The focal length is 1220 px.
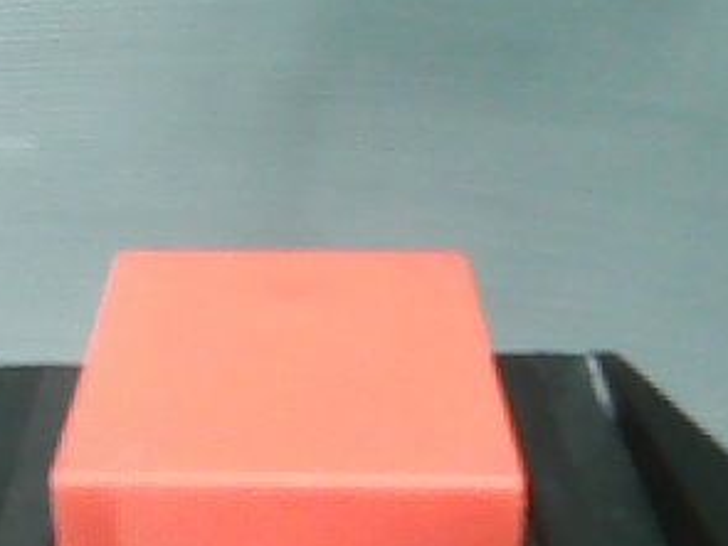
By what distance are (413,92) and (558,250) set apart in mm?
35

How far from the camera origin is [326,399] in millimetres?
97

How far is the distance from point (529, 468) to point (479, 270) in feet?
0.369

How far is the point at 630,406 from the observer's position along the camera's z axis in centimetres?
10.5

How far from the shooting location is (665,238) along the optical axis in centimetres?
20.5

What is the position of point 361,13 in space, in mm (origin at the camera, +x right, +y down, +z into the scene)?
(0, -43, 200)

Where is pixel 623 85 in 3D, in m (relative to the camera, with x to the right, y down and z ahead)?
(0.042, -0.031, 0.200)

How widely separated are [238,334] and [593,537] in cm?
3.2

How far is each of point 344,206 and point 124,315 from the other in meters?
0.103

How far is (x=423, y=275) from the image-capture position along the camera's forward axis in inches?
4.45

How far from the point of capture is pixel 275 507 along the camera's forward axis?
9.0 cm

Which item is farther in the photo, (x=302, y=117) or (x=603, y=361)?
(x=302, y=117)

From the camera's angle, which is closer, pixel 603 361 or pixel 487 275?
pixel 603 361

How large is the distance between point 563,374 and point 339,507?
1.10 inches

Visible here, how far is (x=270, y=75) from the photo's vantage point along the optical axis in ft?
0.666

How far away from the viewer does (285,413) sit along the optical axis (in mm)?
95

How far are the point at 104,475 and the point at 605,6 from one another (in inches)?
5.38

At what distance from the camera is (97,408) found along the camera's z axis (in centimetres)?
9.5

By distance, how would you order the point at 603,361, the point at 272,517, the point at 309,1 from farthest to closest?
the point at 309,1 → the point at 603,361 → the point at 272,517

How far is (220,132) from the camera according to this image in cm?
20.5

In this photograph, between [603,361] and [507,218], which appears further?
[507,218]

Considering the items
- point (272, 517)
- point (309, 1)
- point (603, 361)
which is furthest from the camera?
point (309, 1)

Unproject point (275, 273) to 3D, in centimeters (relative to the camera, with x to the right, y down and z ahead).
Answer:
(-0.8, 0.0, 11.2)
